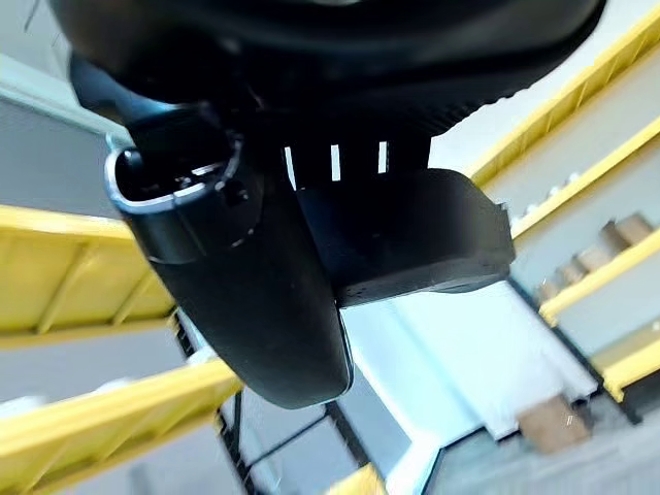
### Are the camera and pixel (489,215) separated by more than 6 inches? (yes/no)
No

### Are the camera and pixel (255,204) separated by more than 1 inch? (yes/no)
Yes

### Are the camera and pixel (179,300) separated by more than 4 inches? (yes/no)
No

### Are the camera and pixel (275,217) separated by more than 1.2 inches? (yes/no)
Yes

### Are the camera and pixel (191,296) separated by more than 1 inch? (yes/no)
Yes

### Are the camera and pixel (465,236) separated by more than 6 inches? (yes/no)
No

